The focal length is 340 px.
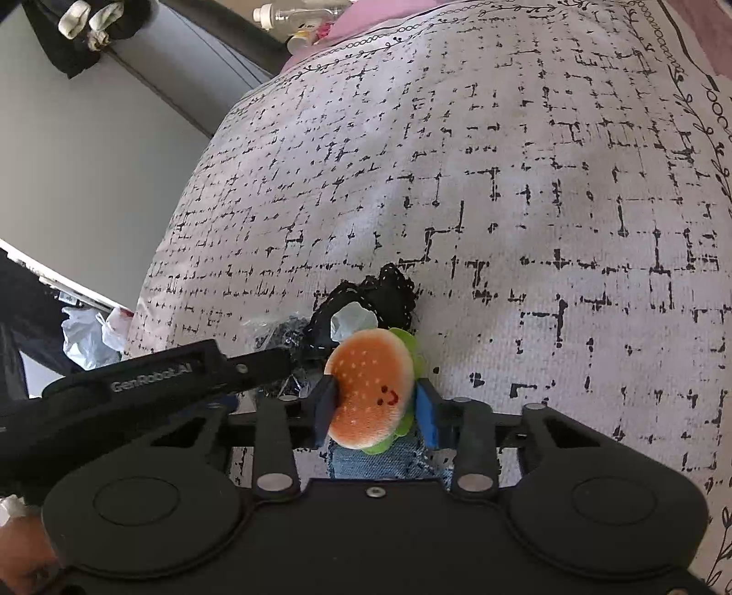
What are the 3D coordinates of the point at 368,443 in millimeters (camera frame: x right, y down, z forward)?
(-3, 57, 129)

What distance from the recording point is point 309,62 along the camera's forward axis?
441 mm

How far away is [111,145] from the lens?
1.013m

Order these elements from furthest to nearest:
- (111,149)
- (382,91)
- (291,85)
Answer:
(111,149) → (291,85) → (382,91)

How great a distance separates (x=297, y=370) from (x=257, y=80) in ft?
4.408

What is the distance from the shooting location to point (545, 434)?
0.071m

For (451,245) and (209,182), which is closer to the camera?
(451,245)

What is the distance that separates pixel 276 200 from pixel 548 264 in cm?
27.9

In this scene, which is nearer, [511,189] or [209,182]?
[511,189]

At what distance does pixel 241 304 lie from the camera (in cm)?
30.2

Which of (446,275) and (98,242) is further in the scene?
(98,242)

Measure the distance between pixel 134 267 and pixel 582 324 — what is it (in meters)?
1.546

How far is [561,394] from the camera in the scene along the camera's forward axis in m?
0.142

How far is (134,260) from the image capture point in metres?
1.186

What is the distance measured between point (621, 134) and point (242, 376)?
26.8cm

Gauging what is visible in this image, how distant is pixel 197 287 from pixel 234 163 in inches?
7.86

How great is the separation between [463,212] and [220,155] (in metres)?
0.453

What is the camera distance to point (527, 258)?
0.566ft

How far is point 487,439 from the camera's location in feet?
0.237

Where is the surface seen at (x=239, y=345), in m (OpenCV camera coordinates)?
(-0.120, 0.038, 0.283)

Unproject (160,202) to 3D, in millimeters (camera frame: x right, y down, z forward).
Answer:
(-971, -446, 1271)

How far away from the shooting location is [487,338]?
0.169m

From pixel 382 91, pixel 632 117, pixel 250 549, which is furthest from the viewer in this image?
pixel 382 91
